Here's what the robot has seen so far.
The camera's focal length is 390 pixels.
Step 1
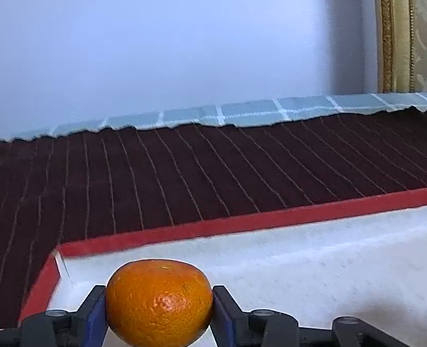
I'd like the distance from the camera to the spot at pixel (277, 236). The depth is 26.5cm.
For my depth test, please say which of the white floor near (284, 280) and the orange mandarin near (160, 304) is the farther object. My answer is the white floor.
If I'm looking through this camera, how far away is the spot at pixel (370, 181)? The depth is 35.9cm.
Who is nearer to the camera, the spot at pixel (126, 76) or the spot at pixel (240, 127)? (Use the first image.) Closer: the spot at pixel (240, 127)
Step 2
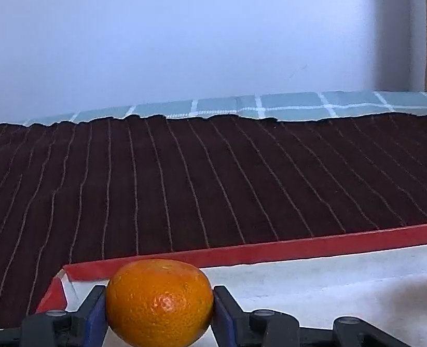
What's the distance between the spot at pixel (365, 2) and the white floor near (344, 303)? Approximately 66.4cm.
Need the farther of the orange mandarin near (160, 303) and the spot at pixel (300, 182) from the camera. The spot at pixel (300, 182), I'd say.
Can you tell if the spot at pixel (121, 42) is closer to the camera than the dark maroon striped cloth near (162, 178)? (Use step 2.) No.
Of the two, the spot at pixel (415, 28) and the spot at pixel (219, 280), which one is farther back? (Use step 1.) the spot at pixel (415, 28)
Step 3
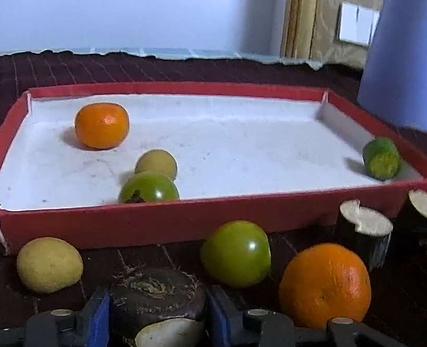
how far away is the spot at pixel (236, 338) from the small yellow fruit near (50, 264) The distance is about 9.8cm.
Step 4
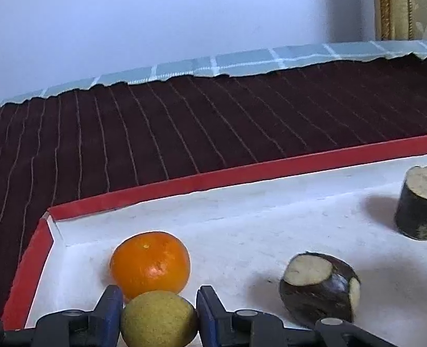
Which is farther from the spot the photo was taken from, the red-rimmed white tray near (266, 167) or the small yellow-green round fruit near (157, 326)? The red-rimmed white tray is deeper.
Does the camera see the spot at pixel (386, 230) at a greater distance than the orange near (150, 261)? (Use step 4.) Yes.
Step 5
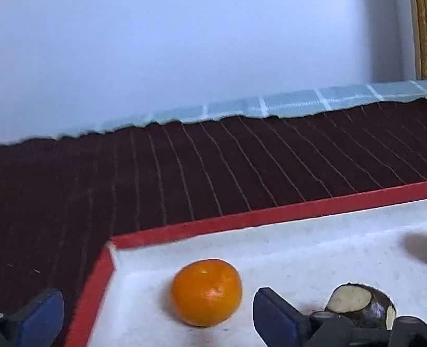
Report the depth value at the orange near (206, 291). I'd estimate 21.6cm.
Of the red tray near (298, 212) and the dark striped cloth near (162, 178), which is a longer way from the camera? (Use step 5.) The dark striped cloth.
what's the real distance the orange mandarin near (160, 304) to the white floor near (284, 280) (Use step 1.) About 14.6cm apart.
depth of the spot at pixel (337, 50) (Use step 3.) Approximately 87.7cm.
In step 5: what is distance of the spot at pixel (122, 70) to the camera About 87.9cm from the camera.
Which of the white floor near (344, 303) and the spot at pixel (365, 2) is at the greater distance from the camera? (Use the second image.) That's the spot at pixel (365, 2).
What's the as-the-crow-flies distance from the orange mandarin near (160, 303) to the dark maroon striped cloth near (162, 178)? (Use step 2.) Around 23.7cm.
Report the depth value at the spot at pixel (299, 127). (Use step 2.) About 42.8cm.
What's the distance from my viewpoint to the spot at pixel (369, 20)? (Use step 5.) Looks like 74.2cm.
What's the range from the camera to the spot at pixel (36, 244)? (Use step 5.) I'd estimate 33.7cm.
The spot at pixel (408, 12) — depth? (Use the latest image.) 65.2cm.
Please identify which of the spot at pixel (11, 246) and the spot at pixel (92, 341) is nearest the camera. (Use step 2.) Should be the spot at pixel (92, 341).
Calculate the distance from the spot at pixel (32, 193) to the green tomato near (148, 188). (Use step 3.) Roughly 8.9cm in a straight line.
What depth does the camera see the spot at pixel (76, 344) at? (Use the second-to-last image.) Estimated at 9.1cm.
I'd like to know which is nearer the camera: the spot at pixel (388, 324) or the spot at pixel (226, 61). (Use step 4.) That would be the spot at pixel (388, 324).
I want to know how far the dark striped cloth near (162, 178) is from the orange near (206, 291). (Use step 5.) Best guess: 21.1cm.
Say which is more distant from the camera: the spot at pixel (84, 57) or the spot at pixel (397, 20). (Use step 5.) The more distant is the spot at pixel (84, 57).
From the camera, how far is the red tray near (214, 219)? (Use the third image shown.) 20.4cm from the camera.
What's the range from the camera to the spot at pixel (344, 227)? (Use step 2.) I'd estimate 27.1cm.
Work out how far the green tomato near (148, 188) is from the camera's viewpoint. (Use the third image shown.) Maybe 20.3cm.
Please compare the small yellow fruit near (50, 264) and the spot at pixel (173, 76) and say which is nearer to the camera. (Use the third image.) Should be the small yellow fruit near (50, 264).
